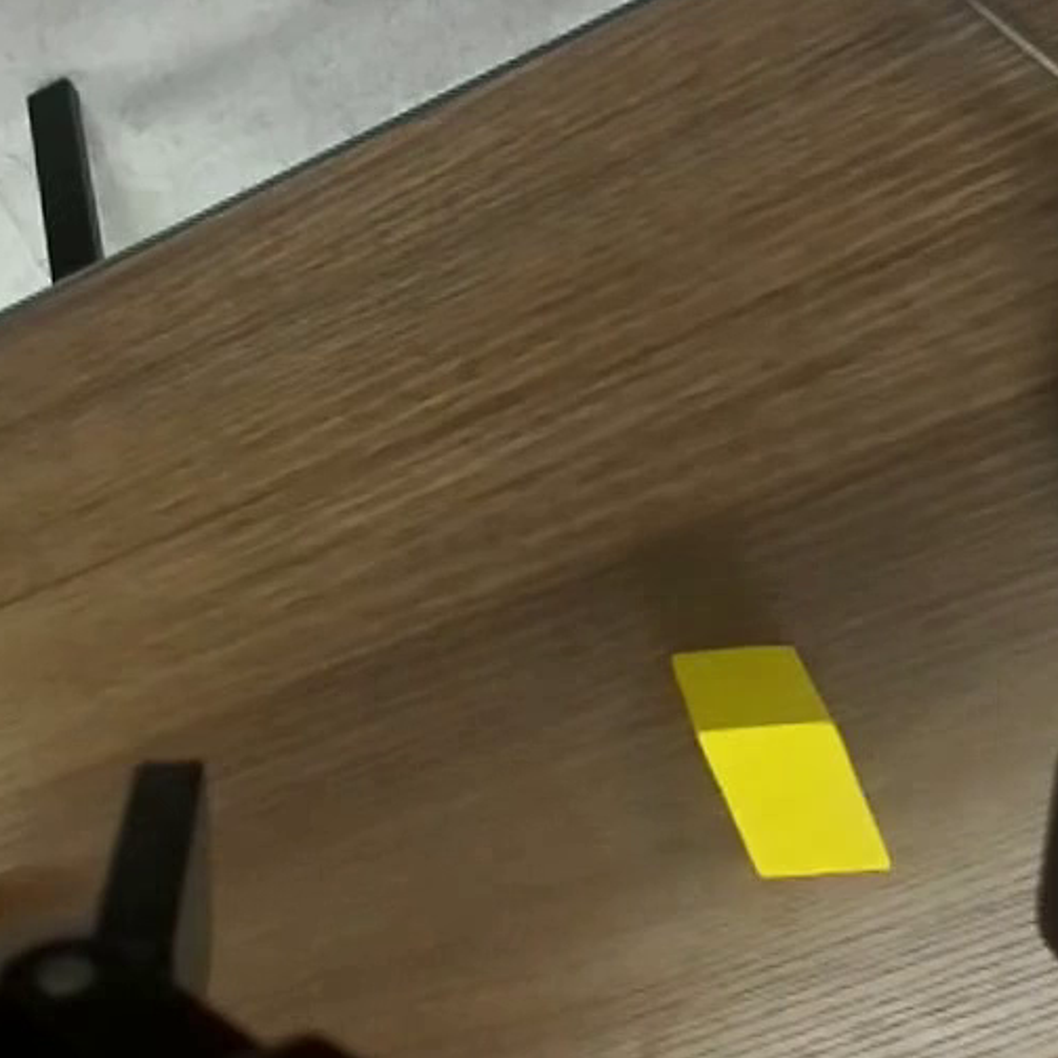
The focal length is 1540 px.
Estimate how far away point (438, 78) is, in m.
0.97
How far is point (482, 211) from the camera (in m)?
0.32
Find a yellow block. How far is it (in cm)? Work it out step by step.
Position in the image: (764, 726)
Endpoints: (733, 648), (824, 874)
Size in pixels = √((824 - 733)² + (874 - 648)²) = 244 px
Actual size ≈ 5.4 cm
Depth = focal length · actual size / size in pixels = 1540 · 5.4 / 244 = 34.1 cm
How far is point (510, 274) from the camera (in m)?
0.33
